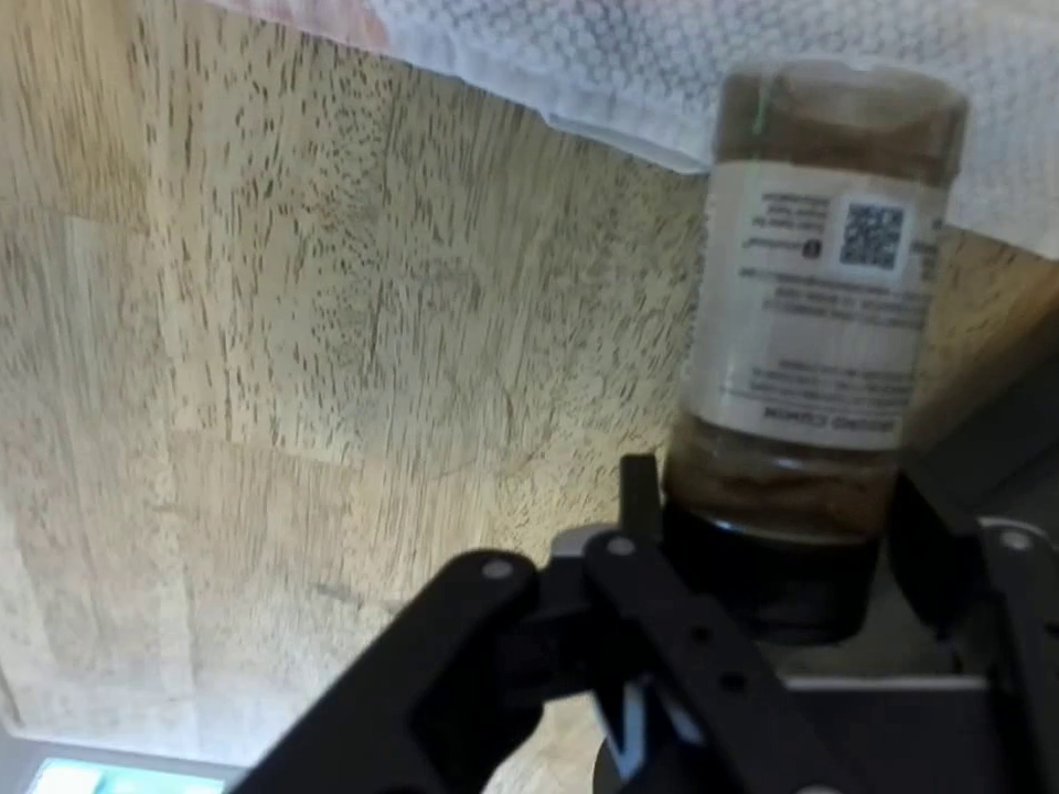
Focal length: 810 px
Query: Identify the direction, left or right, in which the bottle must move to be horizontally centred in the picture.
[A] left
[B] right
Result: A
Query: The spot occupied by the bottle near (837, 141) is where the label near (823, 235) needs to end up; what move in the camera's left/right, up/down and forward/back directions gets it there?
Result: right 0.2 cm, then up 1.5 cm, then back 0.1 cm
Query: Is the label under 6 cm across?
[A] Yes
[B] No
Result: A
Query: Does the width of the bottle fall short of 2.6 cm?
[A] No
[B] Yes
Result: A
